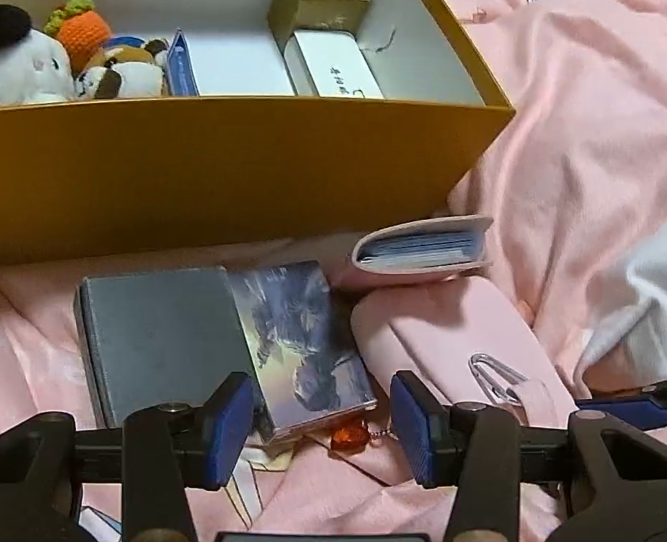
**Question:** Verify: pixel 109,462 has smaller depth from the camera than pixel 516,74. Yes or no?
**Answer:** yes

**Question:** How far away from the viewer does pixel 16,143 sit? Report lengths in centimeters. Just the number.
**Answer:** 18.7

**Question:** Under 3 centimeters from the camera, pixel 662,465? Yes or no?
**Answer:** no

**Question:** Estimate the distance from the camera to pixel 120,158. Report lengths in centimeters. Just the number.
**Answer:** 21.6

**Question:** Between pixel 467,478 and pixel 345,42, what's closest to the camera?
**Answer:** pixel 467,478

**Question:** How far is pixel 109,462 away from pixel 345,42? Report lengths in centimeters. Just the number.
**Answer:** 37.8

**Question:** How far does pixel 662,465 sit from pixel 120,158? Report lengths in centimeters. Just the number.
**Answer:** 21.8

